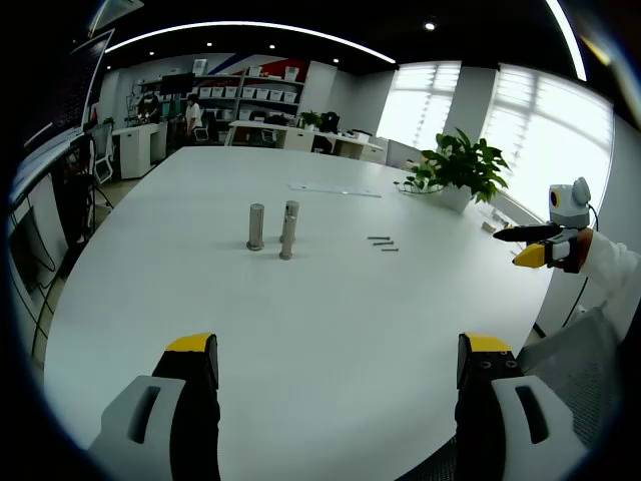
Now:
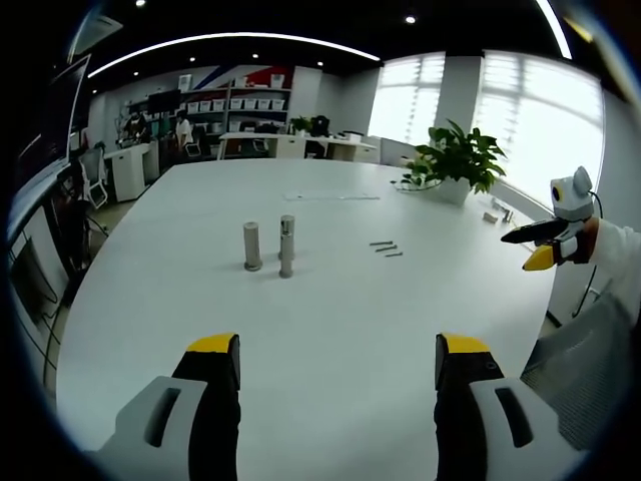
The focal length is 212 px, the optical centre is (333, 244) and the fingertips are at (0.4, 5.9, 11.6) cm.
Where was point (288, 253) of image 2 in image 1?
[290, 236]
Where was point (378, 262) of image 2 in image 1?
[375, 256]
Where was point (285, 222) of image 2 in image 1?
[290, 207]
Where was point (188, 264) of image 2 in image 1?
[193, 243]
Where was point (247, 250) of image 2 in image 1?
[251, 230]
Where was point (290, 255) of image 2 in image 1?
[292, 239]
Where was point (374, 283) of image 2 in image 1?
[370, 274]
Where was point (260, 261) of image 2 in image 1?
[262, 242]
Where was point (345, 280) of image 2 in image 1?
[342, 268]
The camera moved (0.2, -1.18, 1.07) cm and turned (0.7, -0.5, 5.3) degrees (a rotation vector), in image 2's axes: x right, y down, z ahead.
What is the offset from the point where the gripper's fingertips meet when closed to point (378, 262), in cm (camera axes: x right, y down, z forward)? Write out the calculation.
Same point in image 1: (375, 256)
Lens distortion: small
Corrected for the turn = (375, 256) rotated by (-0.7, 0.5, -5.3) degrees = (378, 255)
Parallax in y = 255 - 262 = -7 px, too small to triangulate
Depth ≈ 34.0 cm
Right of the camera = (x - centre x) × depth / focal length = (378 - 333) × 34.0 / 212 = 7.2 cm
Down from the camera = (y - centre y) × depth / focal length = (262 - 244) × 34.0 / 212 = 2.9 cm
Offset = (right, down, depth) - fingertips = (7.2, 2.9, 34.0) - (0.4, 5.9, 11.6) = (6.8, -3.0, 22.4) cm
Between the fingers? no
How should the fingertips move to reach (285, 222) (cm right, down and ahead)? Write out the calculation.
Same point in image 1: (290, 207)
Lens distortion: small
Corrected for the turn = (290, 207) rotated by (-0.7, 0.5, -5.3) degrees = (289, 214)
Parallax in y = 214 - 222 = -8 px, too small to triangulate
Depth ≈ 27.9 cm
Right of the camera = (x - centre x) × depth / focal length = (285 - 333) × 27.9 / 212 = -6.3 cm
Down from the camera = (y - centre y) × depth / focal length = (222 - 244) × 27.9 / 212 = -2.9 cm
Offset = (right, down, depth) - fingertips = (-6.3, -2.9, 27.9) - (0.4, 5.9, 11.6) = (-6.7, -8.8, 16.3) cm
Between the fingers? no
